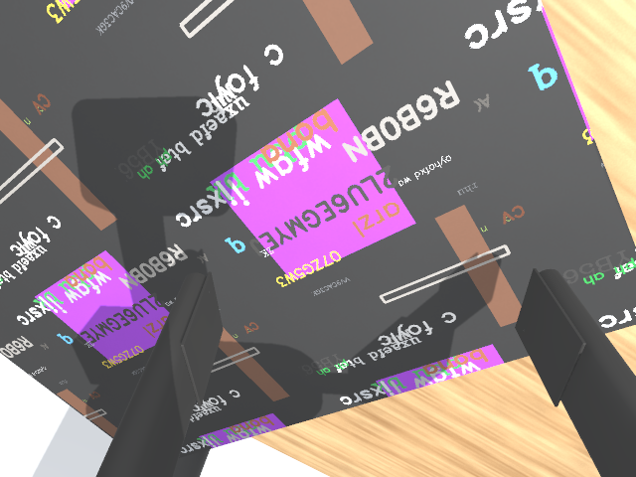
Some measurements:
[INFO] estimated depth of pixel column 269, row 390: 0.189 m
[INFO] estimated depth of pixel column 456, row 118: 0.115 m
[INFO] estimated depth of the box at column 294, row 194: 0.134 m
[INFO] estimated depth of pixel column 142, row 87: 0.123 m
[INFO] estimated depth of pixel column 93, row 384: 0.207 m
